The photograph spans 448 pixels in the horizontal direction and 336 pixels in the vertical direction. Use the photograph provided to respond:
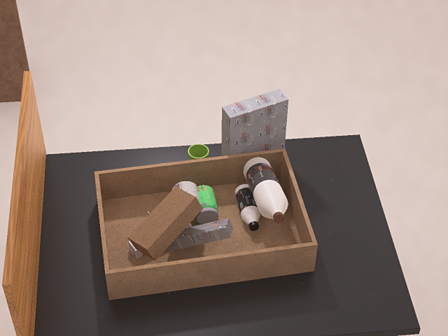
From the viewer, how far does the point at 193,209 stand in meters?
2.449

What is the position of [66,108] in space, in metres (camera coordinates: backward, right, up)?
(-4.377, -0.809, 0.303)

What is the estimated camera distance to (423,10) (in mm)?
5027

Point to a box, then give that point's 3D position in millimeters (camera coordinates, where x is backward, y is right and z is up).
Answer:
(202, 234), at (-2473, -62, -193)

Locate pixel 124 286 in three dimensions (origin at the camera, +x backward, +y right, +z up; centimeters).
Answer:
(-239.1, -27.9, -33.2)

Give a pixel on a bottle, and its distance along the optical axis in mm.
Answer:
[248,206], 2598 mm

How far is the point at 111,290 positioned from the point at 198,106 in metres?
2.122

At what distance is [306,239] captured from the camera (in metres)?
2.499

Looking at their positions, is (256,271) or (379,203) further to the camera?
(379,203)

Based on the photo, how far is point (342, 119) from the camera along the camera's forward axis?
433.9 centimetres

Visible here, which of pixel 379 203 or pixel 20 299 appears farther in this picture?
pixel 379 203

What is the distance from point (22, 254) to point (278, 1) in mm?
3202

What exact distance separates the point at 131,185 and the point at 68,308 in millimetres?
457

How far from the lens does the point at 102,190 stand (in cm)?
266.0

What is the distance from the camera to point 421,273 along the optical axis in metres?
3.646

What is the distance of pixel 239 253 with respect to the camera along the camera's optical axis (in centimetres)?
239.3

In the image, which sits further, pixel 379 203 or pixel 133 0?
pixel 133 0

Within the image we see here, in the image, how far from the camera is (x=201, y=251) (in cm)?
254.6

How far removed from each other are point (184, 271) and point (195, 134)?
1909 millimetres
